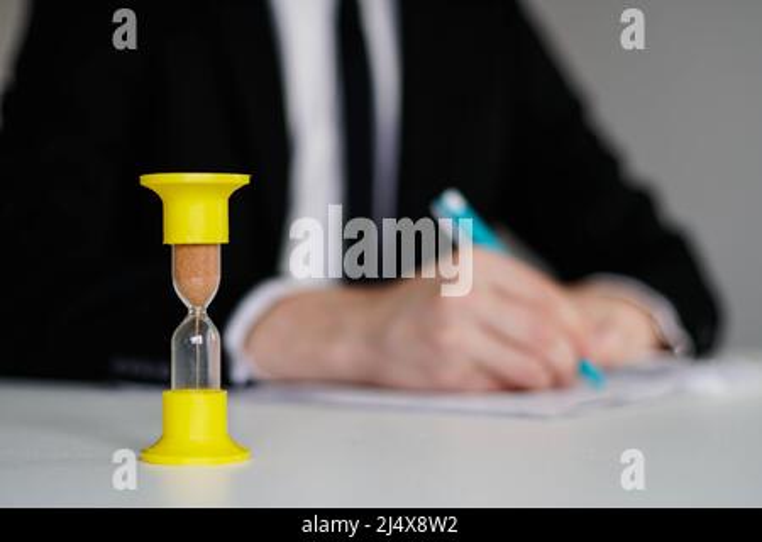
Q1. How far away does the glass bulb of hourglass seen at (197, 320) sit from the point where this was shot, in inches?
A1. 24.0 in

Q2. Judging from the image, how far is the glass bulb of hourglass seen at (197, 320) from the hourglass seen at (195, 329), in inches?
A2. 0.2 in

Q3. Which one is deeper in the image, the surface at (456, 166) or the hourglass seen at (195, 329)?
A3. The surface at (456, 166)

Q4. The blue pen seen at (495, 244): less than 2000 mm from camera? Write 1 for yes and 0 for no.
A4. 1

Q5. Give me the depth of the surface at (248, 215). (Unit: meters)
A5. 1.139 m

